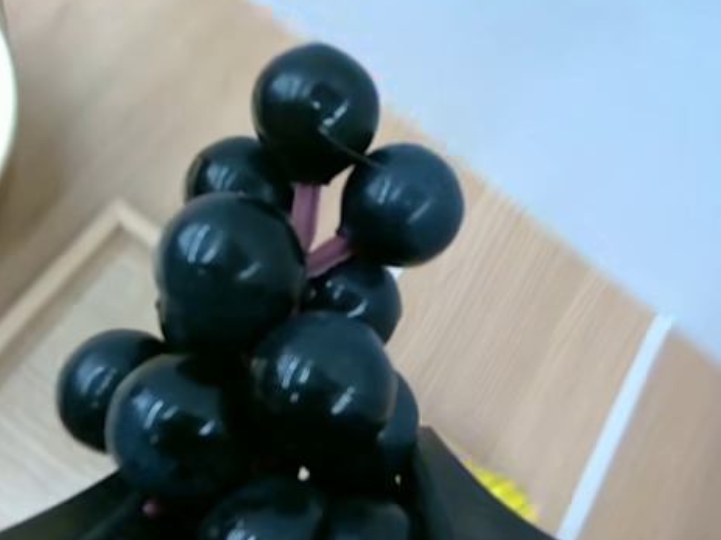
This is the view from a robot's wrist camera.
Weighing the spot at 109,203 against the spot at 720,154 for camera distance, the nearer is the spot at 720,154.
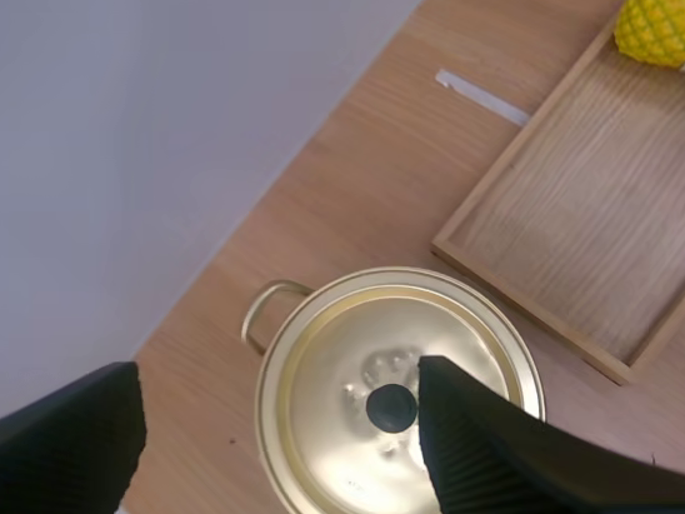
Weighing the spot at 64,184 against the spot at 58,41 for camera distance, the nearer is the spot at 58,41.
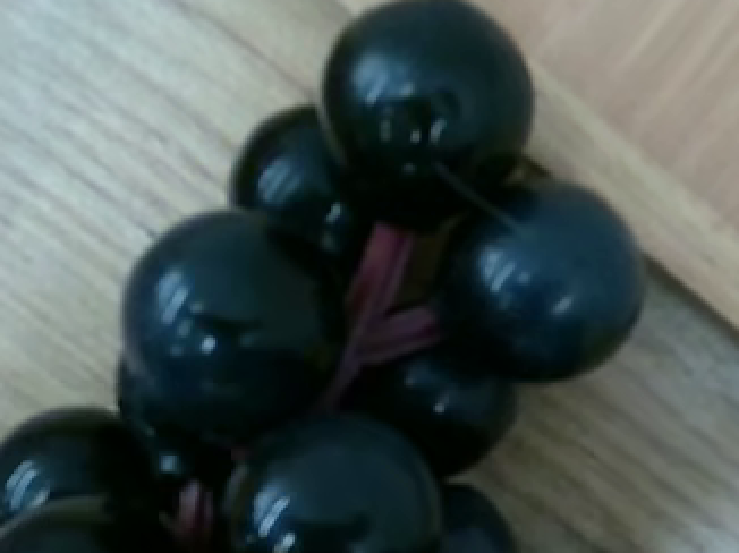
Weighing the spot at 651,216 against the spot at 69,384 for camera distance, the nearer is the spot at 651,216.
